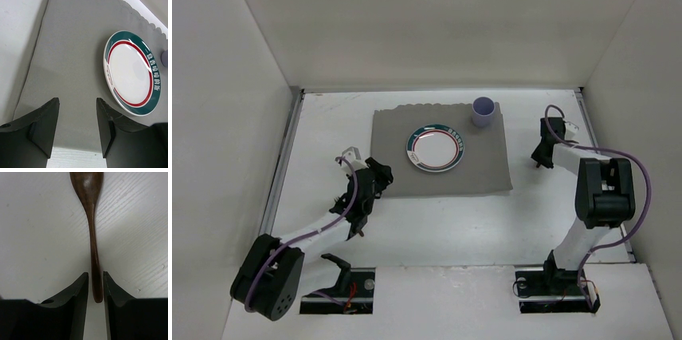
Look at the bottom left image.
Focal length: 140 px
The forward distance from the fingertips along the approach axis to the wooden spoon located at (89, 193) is 4.9 cm.
